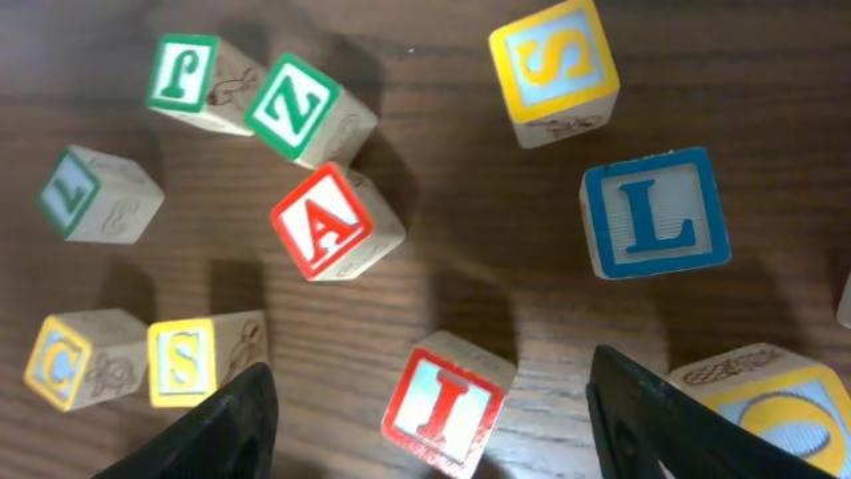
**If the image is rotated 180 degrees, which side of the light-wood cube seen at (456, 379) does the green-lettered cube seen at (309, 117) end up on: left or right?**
Right.

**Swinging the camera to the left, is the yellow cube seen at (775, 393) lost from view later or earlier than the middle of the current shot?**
Earlier.

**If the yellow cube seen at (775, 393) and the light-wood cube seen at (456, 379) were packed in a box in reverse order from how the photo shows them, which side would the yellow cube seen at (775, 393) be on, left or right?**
Left.

